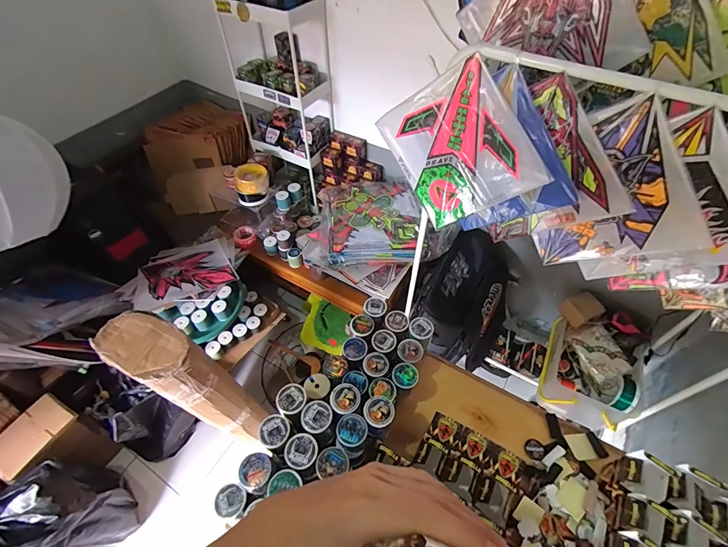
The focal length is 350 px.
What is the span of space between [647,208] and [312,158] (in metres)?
1.160

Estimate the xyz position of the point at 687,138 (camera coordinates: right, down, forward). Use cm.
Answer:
(58.5, -24.3, 63.9)

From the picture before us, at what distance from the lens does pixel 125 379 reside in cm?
133.7

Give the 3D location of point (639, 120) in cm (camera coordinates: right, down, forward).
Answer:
(51.8, -28.7, 66.5)

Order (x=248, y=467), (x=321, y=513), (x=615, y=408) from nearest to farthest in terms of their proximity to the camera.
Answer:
(x=321, y=513) → (x=248, y=467) → (x=615, y=408)

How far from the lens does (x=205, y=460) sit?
1422 millimetres

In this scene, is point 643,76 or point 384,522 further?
point 643,76

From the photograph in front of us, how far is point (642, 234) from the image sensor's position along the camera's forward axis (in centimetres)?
78.0

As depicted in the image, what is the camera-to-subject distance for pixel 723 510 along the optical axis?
23.88 inches

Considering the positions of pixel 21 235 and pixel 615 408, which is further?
pixel 615 408

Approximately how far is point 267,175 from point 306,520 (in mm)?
1351

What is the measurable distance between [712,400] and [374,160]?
4.704 feet

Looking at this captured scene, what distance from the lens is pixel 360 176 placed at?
60.97 inches

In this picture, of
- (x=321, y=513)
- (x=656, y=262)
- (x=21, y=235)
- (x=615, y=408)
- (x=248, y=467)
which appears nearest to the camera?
(x=321, y=513)

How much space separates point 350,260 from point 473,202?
502 millimetres

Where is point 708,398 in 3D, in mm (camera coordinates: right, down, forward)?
(1099, 397, 1128)

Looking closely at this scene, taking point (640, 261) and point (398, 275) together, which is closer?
point (640, 261)

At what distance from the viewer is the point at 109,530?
1.162 m

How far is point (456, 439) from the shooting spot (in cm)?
70.3

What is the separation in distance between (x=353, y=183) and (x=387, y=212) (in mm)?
219

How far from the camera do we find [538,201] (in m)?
0.856

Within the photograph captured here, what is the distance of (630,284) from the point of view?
2.978 feet

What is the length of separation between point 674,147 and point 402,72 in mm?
872
